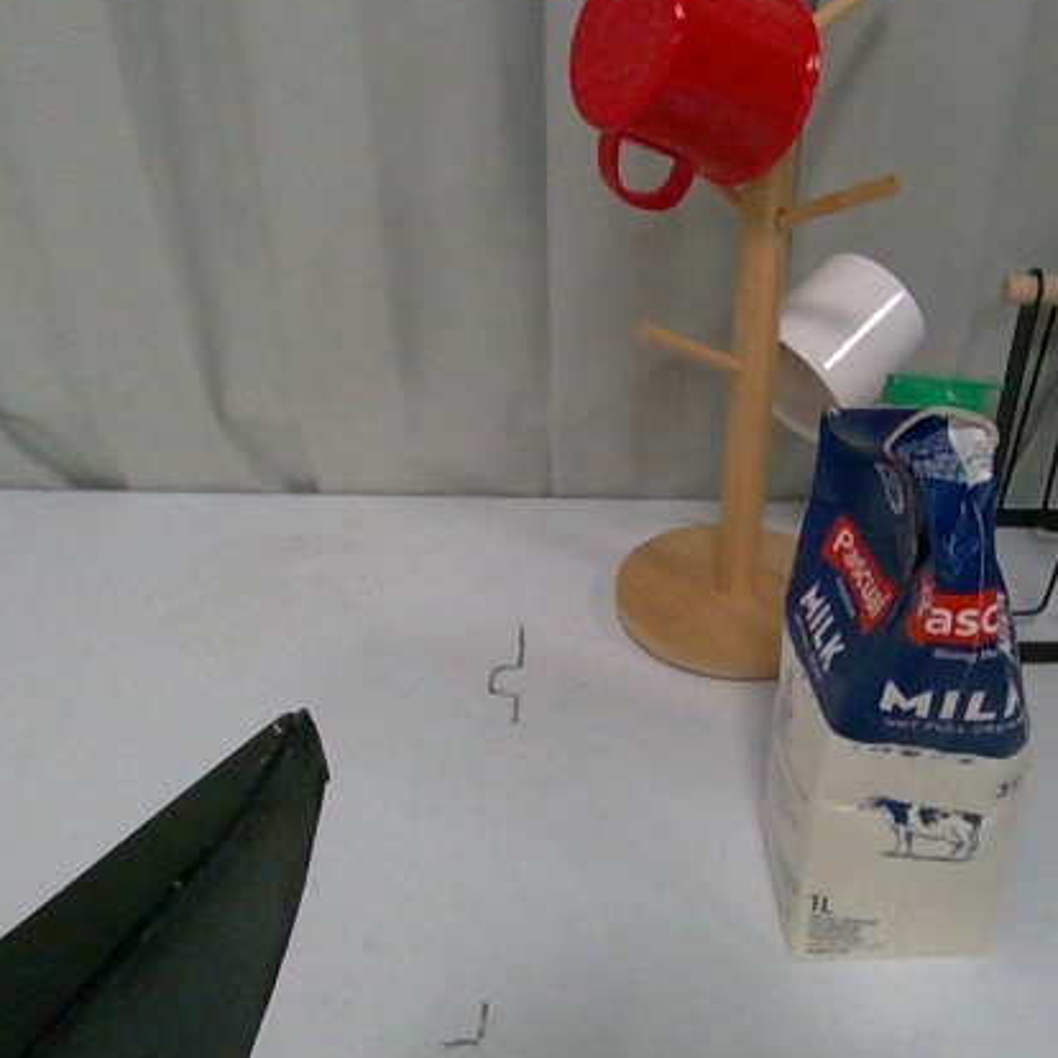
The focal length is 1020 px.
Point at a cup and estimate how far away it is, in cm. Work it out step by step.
Position in the image: (693, 60)
Opposite edges: (572, 48), (798, 130)
Apparent size = sqrt((798 - 572)^2 + (130 - 48)^2) = 240 px
Real size ≈ 8.9 cm
Depth = focal length * real size / apparent size = 1020 * 8.9 / 240 = 37.8 cm
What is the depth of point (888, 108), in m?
0.481
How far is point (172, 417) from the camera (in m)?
0.587
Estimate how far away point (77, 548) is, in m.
0.584
